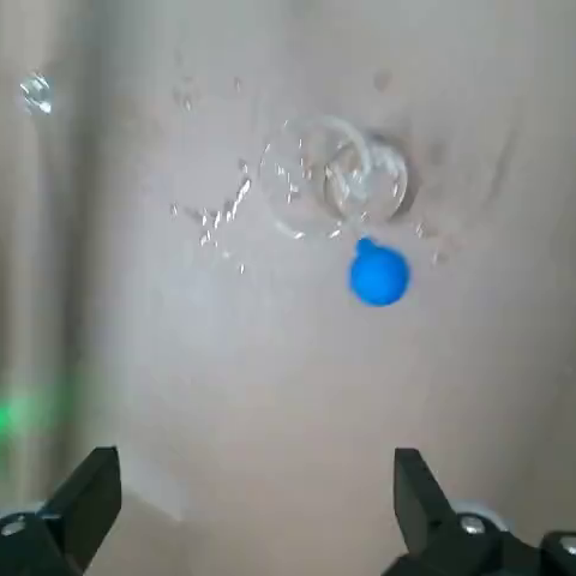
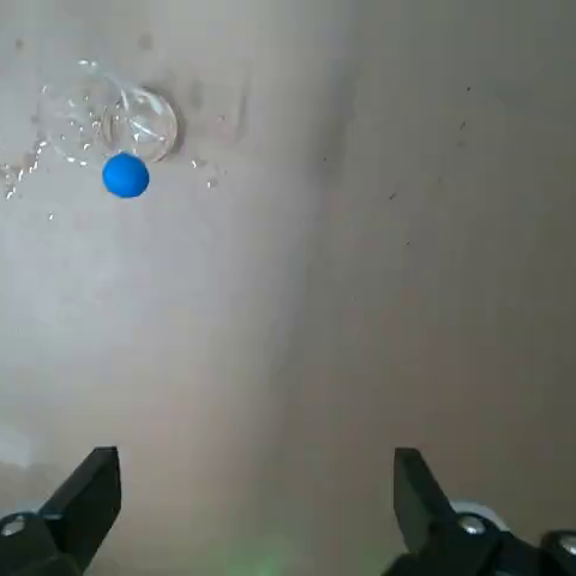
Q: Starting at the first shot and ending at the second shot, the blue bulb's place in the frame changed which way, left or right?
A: left
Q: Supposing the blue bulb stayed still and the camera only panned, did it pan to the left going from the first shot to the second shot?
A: no
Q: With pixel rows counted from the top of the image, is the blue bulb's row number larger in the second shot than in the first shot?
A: no
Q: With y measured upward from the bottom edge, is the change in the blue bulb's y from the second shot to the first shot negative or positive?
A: negative
